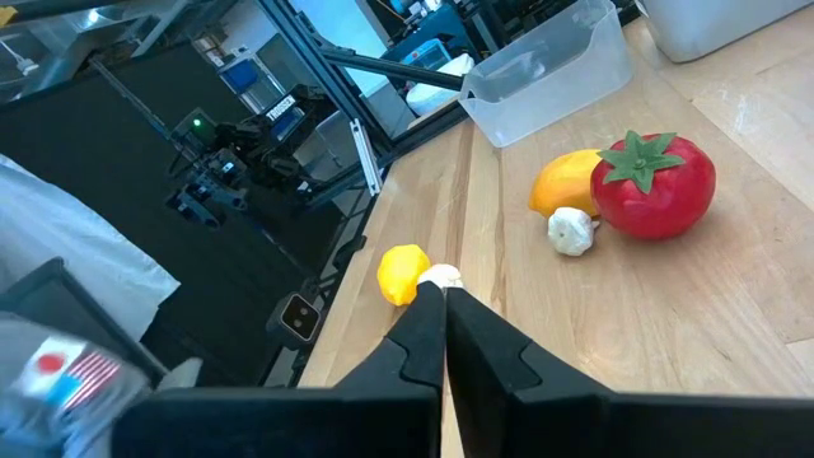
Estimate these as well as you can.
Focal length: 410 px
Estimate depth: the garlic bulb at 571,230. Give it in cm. 29.9 cm
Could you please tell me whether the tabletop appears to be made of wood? Yes, the tabletop appears to be made of light-coloured wood.
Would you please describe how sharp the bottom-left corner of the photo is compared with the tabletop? The bottom-left corner looks blurrier than the tabletop.
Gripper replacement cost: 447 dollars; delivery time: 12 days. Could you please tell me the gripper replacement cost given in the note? 447 dollars
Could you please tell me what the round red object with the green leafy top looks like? A tomato
